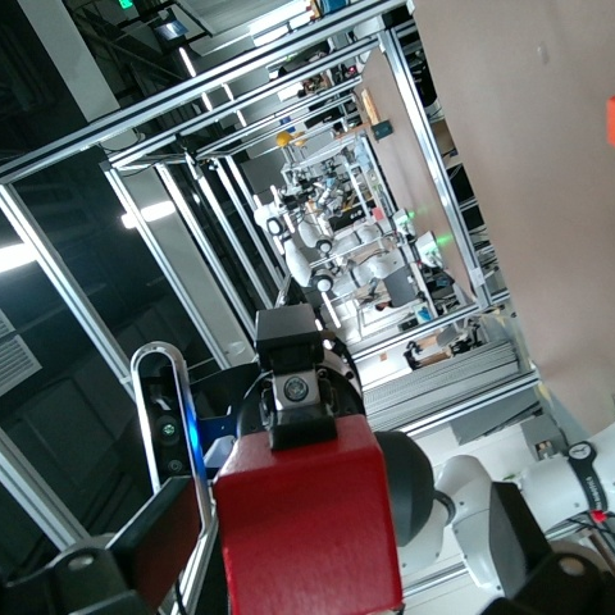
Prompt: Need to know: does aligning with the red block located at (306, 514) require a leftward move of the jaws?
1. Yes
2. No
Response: 1

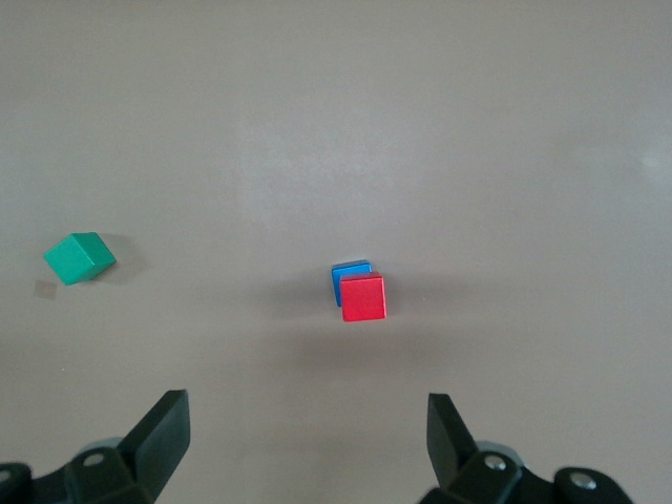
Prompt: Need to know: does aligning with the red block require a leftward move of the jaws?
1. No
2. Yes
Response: 1

